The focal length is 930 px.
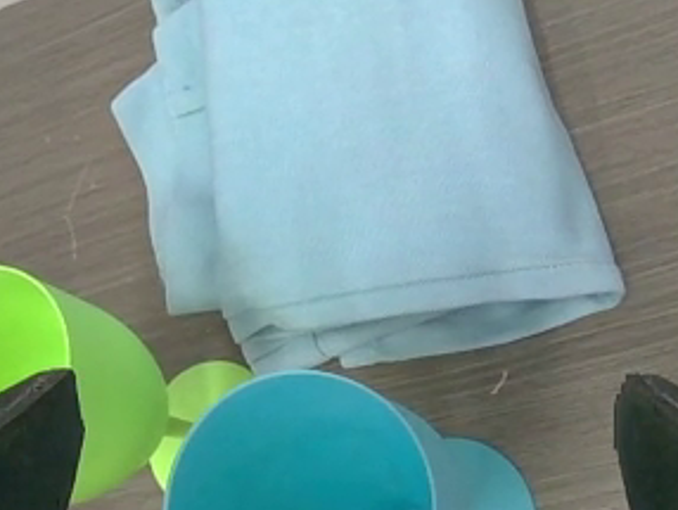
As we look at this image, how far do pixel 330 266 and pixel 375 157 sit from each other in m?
0.052

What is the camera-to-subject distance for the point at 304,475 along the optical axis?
1.067 feet

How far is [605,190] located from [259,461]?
21.1 centimetres

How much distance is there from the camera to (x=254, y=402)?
0.936ft

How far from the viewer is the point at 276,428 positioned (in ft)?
0.981

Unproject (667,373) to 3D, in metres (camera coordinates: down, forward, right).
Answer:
(0.050, 0.391, 0.139)

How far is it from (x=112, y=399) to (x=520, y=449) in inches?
7.17

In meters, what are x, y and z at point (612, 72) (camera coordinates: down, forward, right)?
(-0.086, 0.437, 0.129)

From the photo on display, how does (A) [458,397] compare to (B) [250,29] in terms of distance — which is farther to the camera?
(B) [250,29]

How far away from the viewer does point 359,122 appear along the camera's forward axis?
42.1 centimetres

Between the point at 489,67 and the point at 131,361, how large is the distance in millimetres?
197

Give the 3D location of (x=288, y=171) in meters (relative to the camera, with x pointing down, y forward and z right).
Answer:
(-0.038, 0.429, -0.023)

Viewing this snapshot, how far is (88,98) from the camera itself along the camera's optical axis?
1.836 ft

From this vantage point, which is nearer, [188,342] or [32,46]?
[188,342]

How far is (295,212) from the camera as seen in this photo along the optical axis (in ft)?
1.385

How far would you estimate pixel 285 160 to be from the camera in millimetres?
430

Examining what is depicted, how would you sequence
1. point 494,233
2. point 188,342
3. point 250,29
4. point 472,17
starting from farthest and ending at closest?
point 188,342, point 250,29, point 472,17, point 494,233

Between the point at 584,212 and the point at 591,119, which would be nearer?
the point at 584,212

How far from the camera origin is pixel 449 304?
385 mm

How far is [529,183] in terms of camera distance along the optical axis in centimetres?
39.2

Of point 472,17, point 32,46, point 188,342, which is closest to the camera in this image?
point 472,17

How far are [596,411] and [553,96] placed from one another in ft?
0.495

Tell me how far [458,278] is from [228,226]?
114 mm
